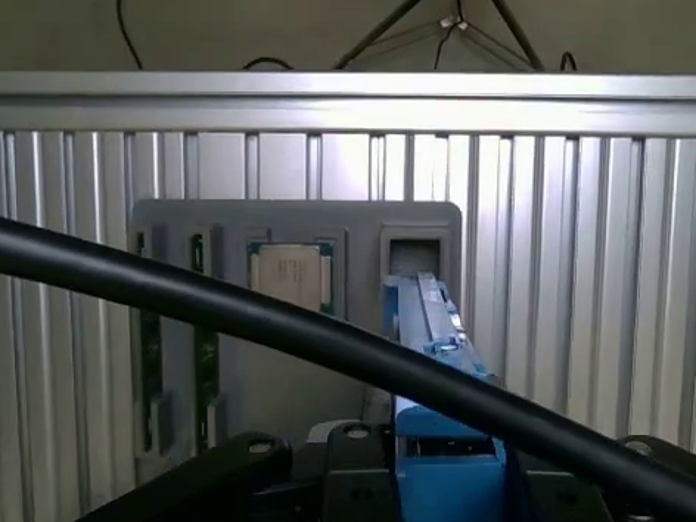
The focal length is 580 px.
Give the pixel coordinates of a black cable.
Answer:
(140, 286)

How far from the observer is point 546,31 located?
113.6 cm

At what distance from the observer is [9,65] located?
1259 millimetres

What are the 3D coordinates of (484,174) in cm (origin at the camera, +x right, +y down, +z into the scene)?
(8.5, -5.4, 35.4)

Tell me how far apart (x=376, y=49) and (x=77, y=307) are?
849 mm

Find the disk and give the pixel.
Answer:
(419,317)

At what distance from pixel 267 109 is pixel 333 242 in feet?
0.309

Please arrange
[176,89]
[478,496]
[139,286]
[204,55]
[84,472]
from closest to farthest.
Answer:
[139,286] → [478,496] → [176,89] → [84,472] → [204,55]

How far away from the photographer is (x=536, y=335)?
14.23 inches

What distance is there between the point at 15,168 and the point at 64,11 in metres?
1.039

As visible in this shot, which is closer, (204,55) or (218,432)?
(218,432)

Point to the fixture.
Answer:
[213,322]

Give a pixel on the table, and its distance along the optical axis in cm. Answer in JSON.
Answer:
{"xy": [655, 294], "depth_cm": 35.0}

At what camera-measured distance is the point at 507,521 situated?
10.9 centimetres

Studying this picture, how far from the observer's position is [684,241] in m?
0.345

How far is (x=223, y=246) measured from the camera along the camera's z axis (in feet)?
1.203

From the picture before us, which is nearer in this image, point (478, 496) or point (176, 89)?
point (478, 496)

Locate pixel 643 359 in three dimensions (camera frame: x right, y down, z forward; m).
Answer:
(0.187, 0.062, 0.356)

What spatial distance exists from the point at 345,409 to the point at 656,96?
0.900 feet

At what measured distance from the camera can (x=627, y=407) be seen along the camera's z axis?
1.185 ft

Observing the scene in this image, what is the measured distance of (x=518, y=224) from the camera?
0.355 meters
